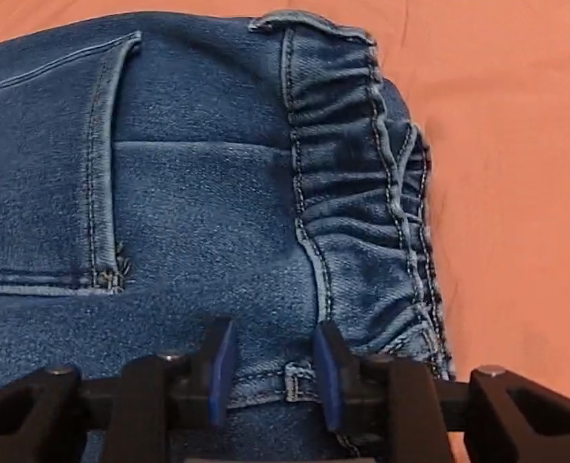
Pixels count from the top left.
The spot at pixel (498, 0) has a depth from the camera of 37.3 centimetres.
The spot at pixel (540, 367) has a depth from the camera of 21.2 centimetres.
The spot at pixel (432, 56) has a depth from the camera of 33.4 centimetres.
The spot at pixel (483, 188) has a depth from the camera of 27.1 centimetres.
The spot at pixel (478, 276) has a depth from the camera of 24.1 centimetres.
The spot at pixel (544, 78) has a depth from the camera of 31.9 centimetres.
